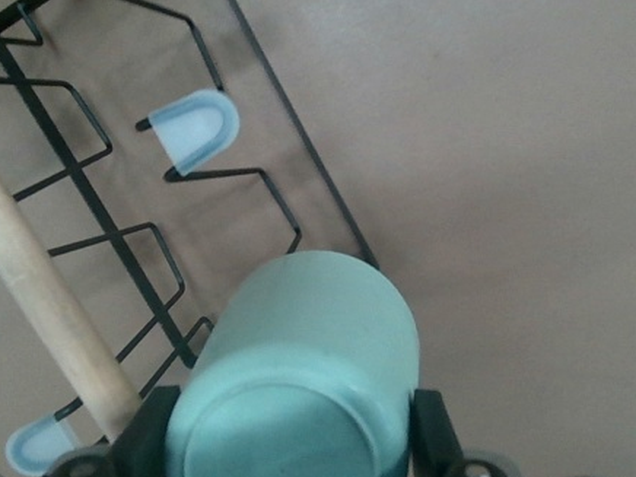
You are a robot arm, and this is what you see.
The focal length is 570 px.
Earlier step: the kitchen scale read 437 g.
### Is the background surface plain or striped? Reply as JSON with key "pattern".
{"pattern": "plain"}

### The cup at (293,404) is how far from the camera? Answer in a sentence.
The camera is separated from the cup at (293,404) by 5.2 inches.

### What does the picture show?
A teal cup is between dark gripper fingers, beside a black wire rack with pale blue tips and a light wooden rod, over a beige surface.

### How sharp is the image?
Slightly soft and grainy

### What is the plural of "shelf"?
Shelves

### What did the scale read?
437 g

